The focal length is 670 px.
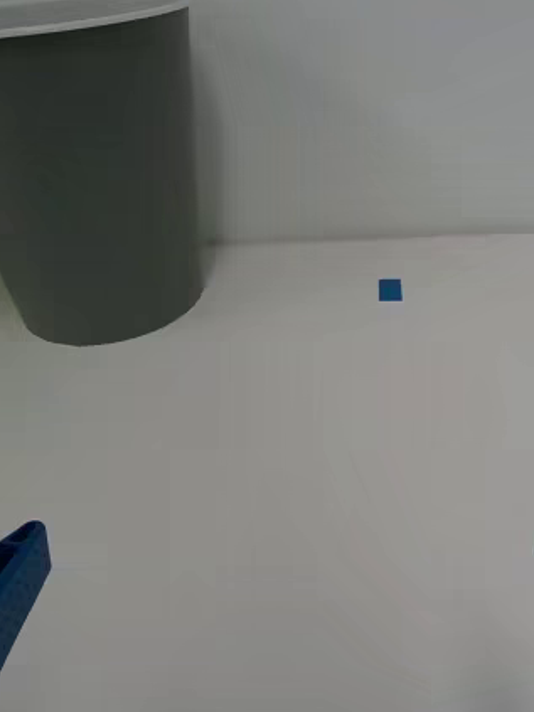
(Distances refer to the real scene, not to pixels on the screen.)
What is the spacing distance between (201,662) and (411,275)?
1.259 ft

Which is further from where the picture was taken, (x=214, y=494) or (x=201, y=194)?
(x=201, y=194)

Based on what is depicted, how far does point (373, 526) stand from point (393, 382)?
0.419 ft

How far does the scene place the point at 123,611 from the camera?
0.320m

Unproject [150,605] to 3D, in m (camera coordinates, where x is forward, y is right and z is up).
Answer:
(0.321, -0.056, -0.120)

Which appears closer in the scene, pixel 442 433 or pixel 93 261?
pixel 442 433

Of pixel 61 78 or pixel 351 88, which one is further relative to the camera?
pixel 351 88

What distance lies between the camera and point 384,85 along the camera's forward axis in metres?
0.567

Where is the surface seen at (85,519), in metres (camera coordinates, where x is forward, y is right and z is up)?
(0.371, -0.101, -0.090)

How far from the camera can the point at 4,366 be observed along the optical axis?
509 millimetres

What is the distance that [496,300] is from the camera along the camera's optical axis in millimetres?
529

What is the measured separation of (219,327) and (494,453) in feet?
0.780

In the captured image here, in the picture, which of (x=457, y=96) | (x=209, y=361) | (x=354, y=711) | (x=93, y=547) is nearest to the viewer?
(x=354, y=711)

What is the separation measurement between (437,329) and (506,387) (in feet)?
0.274

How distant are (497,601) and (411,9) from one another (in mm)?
459

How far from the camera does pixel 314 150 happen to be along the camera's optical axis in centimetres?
60.5

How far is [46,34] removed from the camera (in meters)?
0.377

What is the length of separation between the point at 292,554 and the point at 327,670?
0.213 ft

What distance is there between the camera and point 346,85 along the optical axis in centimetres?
56.9

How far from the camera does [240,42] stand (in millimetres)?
555

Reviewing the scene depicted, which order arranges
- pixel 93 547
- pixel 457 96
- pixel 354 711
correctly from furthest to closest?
pixel 457 96
pixel 93 547
pixel 354 711

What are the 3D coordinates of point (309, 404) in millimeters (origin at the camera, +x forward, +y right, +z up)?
(439, 28, -32)

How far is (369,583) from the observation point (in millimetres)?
320
